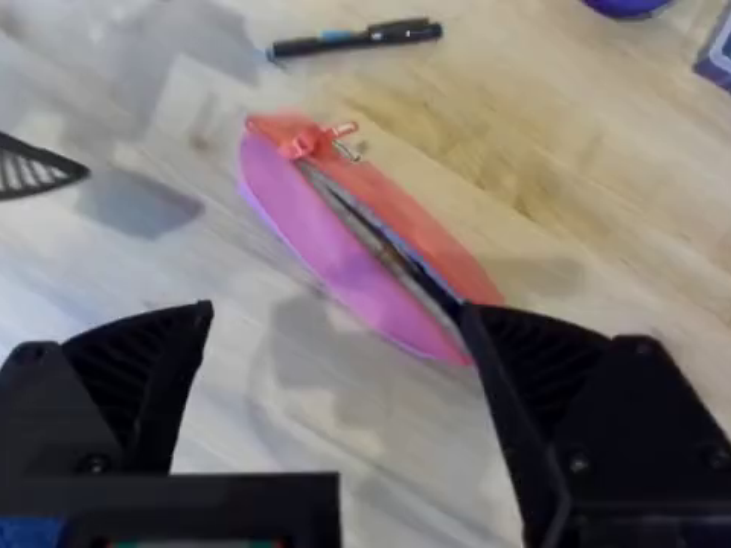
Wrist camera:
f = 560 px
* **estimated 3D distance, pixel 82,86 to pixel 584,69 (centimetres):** 38.4
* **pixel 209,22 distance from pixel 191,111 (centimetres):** 7.1
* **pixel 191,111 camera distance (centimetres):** 41.9
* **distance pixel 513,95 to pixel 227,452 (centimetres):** 35.1
